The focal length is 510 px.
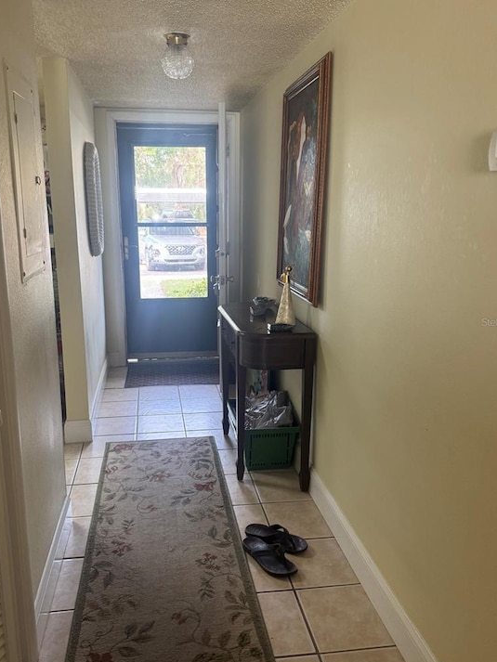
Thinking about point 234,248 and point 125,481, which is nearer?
point 125,481

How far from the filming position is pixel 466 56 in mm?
1273

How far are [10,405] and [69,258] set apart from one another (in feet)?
5.24

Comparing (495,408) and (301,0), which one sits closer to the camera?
(495,408)

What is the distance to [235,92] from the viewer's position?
350 centimetres

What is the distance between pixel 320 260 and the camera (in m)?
2.36

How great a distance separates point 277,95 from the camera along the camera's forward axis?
9.99ft

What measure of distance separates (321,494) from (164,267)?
2.78 m

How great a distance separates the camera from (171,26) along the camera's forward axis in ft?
6.99

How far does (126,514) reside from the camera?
7.95ft

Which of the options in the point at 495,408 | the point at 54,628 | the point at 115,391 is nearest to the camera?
the point at 495,408

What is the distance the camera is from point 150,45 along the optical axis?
2393 mm

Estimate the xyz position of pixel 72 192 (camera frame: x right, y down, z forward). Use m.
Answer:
(-0.98, -0.78, 2.83)

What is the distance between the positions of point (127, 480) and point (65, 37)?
2.19 meters

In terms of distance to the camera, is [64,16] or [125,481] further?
[125,481]

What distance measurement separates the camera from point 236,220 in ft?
13.7

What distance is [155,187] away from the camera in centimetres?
447

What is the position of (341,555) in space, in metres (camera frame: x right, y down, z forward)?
(0.39, 0.94, 2.19)

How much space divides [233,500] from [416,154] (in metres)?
1.82

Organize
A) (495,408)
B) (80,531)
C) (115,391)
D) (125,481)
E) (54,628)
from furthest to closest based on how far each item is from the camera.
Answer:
(115,391)
(125,481)
(80,531)
(54,628)
(495,408)

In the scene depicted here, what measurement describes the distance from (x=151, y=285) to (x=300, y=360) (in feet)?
8.22

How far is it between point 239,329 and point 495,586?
1.63 meters

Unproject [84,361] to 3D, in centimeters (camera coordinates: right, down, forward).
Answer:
(-99, 18, 308)
